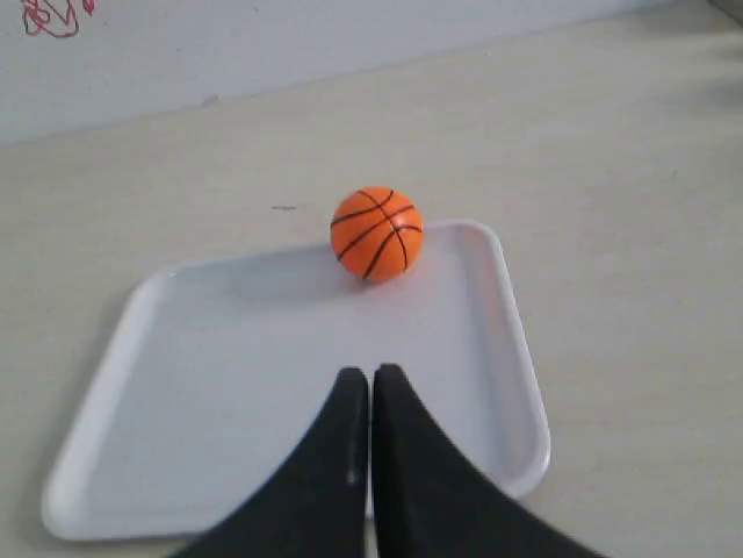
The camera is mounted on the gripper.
**Question:** check: width of the orange ball < 12 centimetres? Yes or no?
**Answer:** yes

**Question:** How far does the white tray located at x=222, y=385 sit from the orange ball located at x=374, y=233?
**Answer:** 13.1 centimetres

**Question:** For this image, determine the depth of the orange ball.
**Answer:** 35.6 centimetres

**Question:** depth from camera for the white tray
**Answer:** 34.8 centimetres

